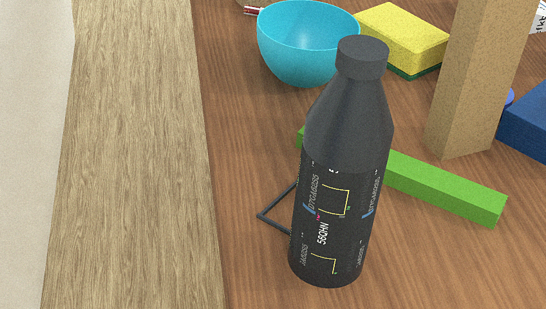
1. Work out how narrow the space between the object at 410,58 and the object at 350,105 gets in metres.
0.240
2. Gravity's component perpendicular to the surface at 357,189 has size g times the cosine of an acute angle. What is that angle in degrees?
90
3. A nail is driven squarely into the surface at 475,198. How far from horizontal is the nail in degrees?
90
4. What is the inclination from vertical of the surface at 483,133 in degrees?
0
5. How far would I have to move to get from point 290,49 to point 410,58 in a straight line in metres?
0.133
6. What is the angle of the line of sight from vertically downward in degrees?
51
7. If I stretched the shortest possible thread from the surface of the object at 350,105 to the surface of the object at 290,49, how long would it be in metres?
0.177
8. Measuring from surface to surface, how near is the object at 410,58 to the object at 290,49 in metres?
0.029
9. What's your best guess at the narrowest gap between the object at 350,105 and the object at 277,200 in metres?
0.005
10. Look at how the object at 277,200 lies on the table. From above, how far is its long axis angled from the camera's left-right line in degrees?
55
